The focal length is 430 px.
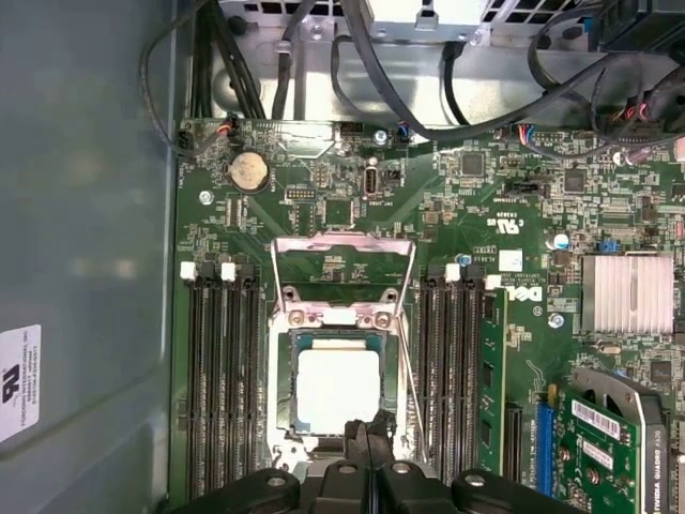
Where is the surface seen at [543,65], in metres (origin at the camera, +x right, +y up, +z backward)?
(0.122, 0.119, -0.254)

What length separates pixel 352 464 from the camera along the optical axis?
11.2 centimetres

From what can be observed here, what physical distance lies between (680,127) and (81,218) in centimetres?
30.8

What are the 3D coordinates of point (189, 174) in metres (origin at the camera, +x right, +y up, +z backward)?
(-0.083, 0.049, -0.233)

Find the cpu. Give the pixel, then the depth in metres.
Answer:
(336,389), 0.225 metres

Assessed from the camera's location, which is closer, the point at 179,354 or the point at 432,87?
the point at 179,354

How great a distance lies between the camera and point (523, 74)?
0.252 metres

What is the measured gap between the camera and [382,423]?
0.159 meters

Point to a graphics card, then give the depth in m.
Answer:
[610, 439], 0.180 m

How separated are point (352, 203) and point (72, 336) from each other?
0.146 meters

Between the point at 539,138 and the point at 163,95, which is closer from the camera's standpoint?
the point at 163,95

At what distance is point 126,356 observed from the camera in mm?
186

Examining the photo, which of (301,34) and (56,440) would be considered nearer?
(56,440)

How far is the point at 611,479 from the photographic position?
17.8 centimetres

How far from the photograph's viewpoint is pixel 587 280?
0.233m

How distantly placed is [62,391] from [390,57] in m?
0.234

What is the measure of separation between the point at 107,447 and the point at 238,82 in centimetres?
19.6

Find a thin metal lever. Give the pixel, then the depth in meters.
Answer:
(404, 354), 0.233 meters

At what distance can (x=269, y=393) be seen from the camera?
23.0cm

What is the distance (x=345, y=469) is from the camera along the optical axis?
0.109 metres
